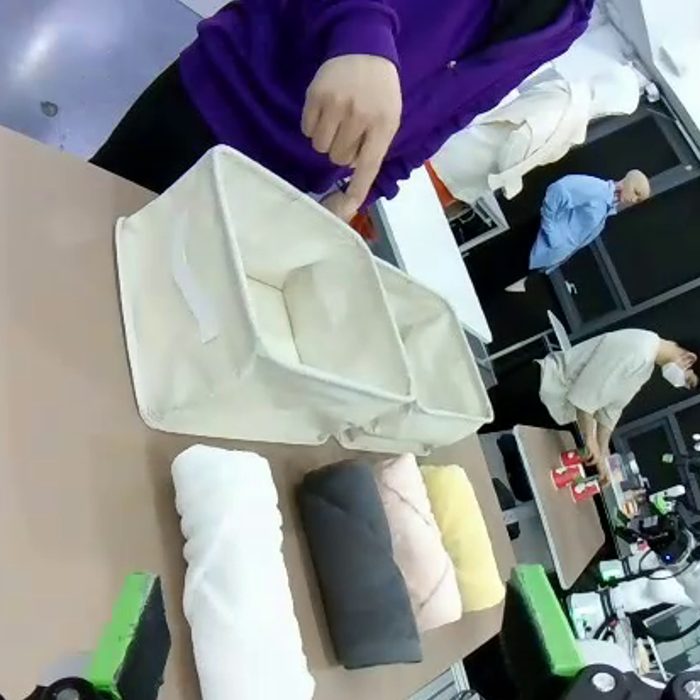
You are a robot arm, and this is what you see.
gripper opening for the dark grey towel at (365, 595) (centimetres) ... 7.5
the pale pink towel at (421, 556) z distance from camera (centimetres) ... 70.9
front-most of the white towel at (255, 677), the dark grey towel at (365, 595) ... white towel
